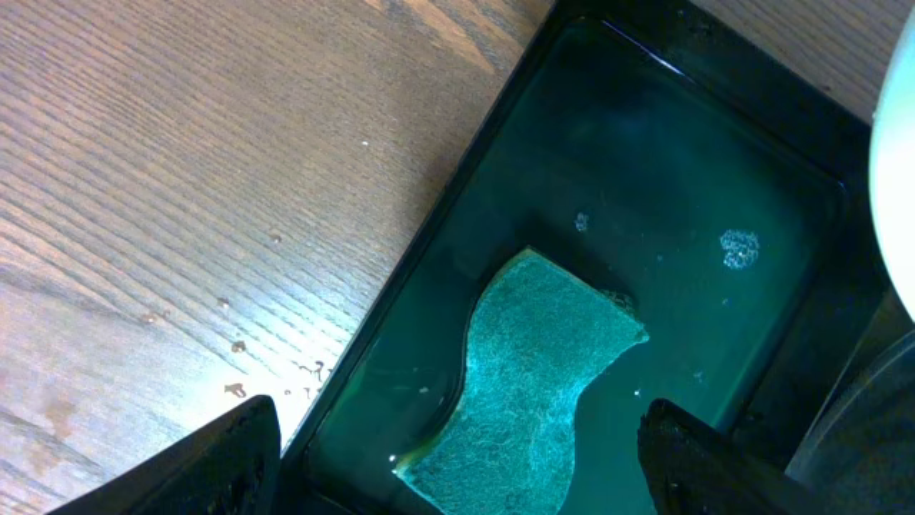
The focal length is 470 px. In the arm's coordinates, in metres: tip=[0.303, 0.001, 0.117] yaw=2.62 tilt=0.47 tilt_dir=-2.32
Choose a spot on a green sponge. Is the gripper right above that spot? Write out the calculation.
Green sponge: pixel (529, 379)
Going straight down, the gripper lands at: (428, 328)
Error right in the image ~ 0.042 m
Error up in the image ~ -0.019 m
Image right, in the arm's axes = (cos(yaw), sin(yaw)) = (cos(2.62), sin(2.62)) = (-0.867, 0.498)
Image up, in the arm's axes = (-sin(yaw), cos(yaw)) = (-0.498, -0.867)
Move = error right * image right + error up * image up = 0.042 * (-0.867, 0.498) + (-0.019) * (-0.498, -0.867) = (-0.027, 0.037) m
Goal = tip + move = (0.303, 0.001) + (-0.027, 0.037) = (0.276, 0.038) m
Distance to move = sqrt((-0.027)**2 + 0.037**2) = 0.046 m
Lined up (within 0.02 m)? 0.046 >= 0.02, so no
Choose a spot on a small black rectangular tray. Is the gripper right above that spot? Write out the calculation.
Small black rectangular tray: pixel (428, 272)
Going straight down, the gripper lands at: (428, 328)
Error right in the image ~ -0.001 m
Error up in the image ~ 0.026 m
Image right, in the arm's axes = (cos(yaw), sin(yaw)) = (cos(2.62), sin(2.62)) = (-0.867, 0.498)
Image up, in the arm's axes = (-sin(yaw), cos(yaw)) = (-0.498, -0.867)
Move = error right * image right + error up * image up = -0.001 * (-0.867, 0.498) + 0.026 * (-0.498, -0.867) = (-0.012, -0.023) m
Goal = tip + move = (0.303, 0.001) + (-0.012, -0.023) = (0.291, -0.022) m
Distance to move = sqrt((-0.012)**2 + (-0.023)**2) = 0.026 m
Lined up (within 0.02 m)? 0.026 >= 0.02, so no
